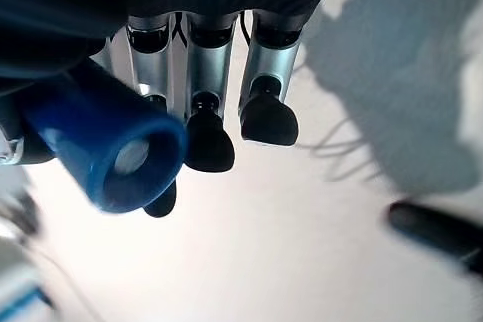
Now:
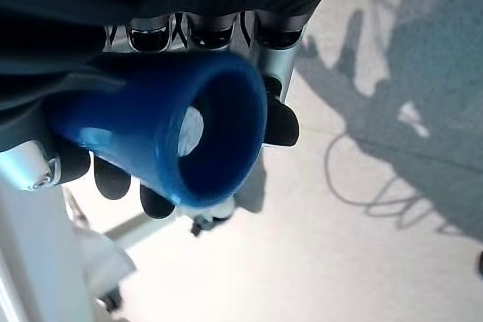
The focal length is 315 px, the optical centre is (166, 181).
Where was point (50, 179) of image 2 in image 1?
on the gripper
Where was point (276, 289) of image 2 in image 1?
[205, 227]
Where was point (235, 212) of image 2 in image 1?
hidden
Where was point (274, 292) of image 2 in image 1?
[203, 230]
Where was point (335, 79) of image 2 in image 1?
out of view
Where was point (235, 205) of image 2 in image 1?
hidden
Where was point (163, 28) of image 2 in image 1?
on the gripper
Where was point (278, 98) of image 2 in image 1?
on the gripper
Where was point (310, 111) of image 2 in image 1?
hidden
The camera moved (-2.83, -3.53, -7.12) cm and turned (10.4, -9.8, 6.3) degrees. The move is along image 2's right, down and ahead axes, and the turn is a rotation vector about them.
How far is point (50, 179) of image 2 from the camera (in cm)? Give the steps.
Same point in image 1: it moves with the camera, so can't triangulate
Estimated depth ~ 9.5 cm
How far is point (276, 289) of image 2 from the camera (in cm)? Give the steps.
Same point in image 1: (205, 227)
Lens distortion: small
Without the rotation = (205, 227) rotated by (-10.4, 9.8, -6.3) degrees = (273, 283)
Parallax in y = 283 - 289 = -6 px, too small to triangulate
Estimated depth ~ 68.2 cm
